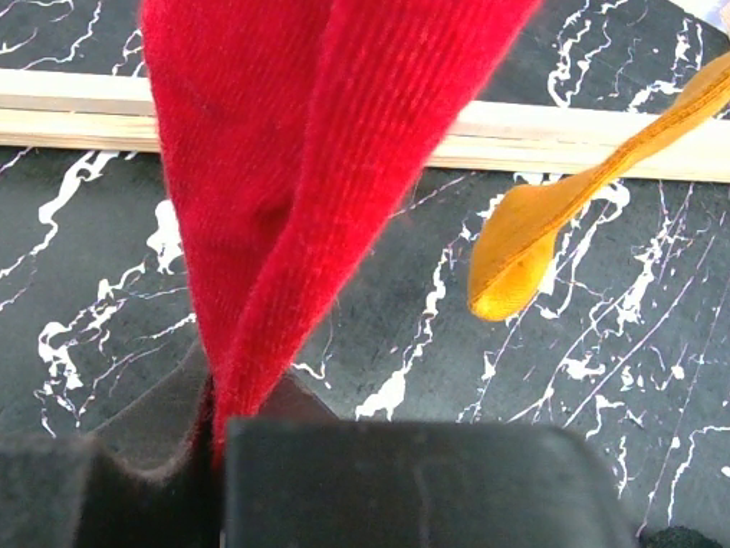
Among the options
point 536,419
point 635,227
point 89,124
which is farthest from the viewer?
point 635,227

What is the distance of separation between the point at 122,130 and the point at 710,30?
1.320 feet

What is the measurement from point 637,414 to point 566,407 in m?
0.037

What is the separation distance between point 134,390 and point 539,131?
0.752 ft

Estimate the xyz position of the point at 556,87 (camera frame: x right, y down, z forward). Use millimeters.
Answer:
(114, -114, 396)

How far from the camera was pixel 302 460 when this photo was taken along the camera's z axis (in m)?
0.033

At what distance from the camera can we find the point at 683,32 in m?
0.450

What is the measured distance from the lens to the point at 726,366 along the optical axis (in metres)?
0.351

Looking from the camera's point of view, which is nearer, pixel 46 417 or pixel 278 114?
pixel 278 114

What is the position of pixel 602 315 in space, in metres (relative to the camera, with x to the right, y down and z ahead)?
(0.120, 0.021, 0.341)

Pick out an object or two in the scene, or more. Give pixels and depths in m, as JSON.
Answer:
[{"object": "red sock", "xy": [292, 124], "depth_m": 0.077}]

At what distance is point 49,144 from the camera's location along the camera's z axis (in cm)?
27.8

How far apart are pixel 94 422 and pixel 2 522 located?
243mm

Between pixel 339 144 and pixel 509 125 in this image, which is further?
pixel 509 125

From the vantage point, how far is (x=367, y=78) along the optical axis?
62 mm

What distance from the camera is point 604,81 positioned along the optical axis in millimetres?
410

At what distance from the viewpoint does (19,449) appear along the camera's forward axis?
1.19 inches

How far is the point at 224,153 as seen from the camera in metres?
0.083
